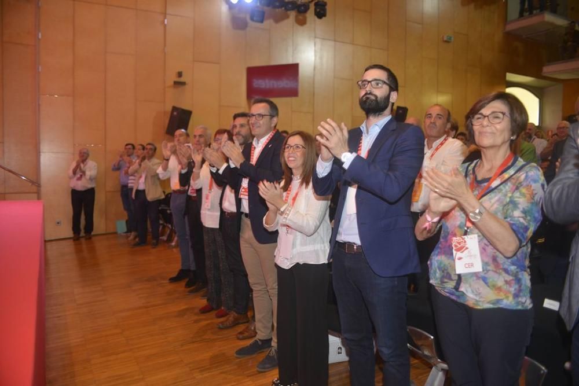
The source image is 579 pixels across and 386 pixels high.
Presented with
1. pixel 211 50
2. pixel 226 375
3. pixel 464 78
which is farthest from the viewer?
pixel 464 78

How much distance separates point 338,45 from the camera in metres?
9.91

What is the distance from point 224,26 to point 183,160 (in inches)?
211

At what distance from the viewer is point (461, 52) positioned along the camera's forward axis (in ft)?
38.4

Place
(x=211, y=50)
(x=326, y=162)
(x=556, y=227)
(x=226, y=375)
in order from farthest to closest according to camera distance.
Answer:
(x=211, y=50) > (x=556, y=227) > (x=226, y=375) > (x=326, y=162)

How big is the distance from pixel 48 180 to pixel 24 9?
287cm

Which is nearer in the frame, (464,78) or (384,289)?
(384,289)

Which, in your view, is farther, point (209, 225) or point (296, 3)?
point (296, 3)

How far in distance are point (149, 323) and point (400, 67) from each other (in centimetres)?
913

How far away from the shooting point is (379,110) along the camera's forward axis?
1926 millimetres

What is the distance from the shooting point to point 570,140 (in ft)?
4.66

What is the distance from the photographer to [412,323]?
2311 mm

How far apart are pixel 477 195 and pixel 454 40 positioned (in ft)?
37.3

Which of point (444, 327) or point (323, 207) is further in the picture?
point (323, 207)

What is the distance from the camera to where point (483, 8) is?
11992 mm

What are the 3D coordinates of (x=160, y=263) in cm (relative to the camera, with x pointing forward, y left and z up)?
(571, 169, -92)

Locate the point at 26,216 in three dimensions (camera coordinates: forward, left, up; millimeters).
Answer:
(2391, 1440, -130)

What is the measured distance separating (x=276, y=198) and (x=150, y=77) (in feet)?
22.1

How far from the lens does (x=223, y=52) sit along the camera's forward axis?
28.6ft

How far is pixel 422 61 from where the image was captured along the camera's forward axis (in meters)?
11.1

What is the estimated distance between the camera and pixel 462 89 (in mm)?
11781

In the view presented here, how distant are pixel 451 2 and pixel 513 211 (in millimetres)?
11735

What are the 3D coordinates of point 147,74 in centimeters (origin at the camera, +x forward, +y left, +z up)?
(815, 265, 221)
